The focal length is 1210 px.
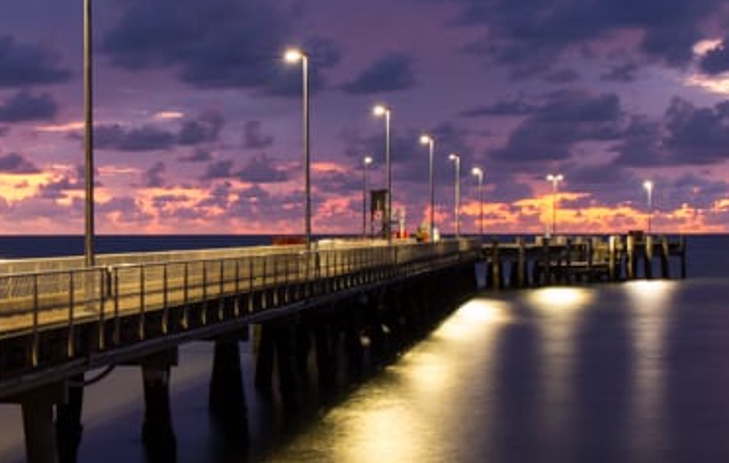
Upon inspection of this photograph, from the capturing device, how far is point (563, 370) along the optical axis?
47.9 m

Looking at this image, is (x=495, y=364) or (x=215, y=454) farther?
(x=495, y=364)

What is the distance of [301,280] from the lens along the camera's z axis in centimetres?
3397

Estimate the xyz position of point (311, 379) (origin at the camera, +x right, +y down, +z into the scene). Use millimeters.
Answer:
(-1854, 5216, 42268)

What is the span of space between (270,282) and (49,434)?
14.5m

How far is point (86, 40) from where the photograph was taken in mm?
21056

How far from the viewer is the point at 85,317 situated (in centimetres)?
1876

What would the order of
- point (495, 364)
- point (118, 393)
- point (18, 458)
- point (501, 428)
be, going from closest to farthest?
point (18, 458) → point (501, 428) → point (118, 393) → point (495, 364)

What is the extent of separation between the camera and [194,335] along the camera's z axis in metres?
23.3

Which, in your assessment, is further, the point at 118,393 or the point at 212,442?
the point at 118,393

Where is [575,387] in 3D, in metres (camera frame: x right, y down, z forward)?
(7.24, 5.44, 42.68)

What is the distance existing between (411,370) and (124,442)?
1878 centimetres

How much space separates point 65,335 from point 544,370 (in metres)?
32.4

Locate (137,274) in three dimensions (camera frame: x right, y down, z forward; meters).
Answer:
(-4.61, 0.87, 24.28)

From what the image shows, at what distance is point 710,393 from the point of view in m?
42.0

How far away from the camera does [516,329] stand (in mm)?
67134

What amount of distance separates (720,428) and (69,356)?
72.3 ft

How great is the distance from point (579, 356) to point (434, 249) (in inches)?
908

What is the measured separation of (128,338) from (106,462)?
7912mm

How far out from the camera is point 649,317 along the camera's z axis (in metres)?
76.5

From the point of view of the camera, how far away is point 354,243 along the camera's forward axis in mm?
75208

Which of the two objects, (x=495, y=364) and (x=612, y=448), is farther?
(x=495, y=364)

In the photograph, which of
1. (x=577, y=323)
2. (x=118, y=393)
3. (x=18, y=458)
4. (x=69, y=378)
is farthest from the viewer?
(x=577, y=323)
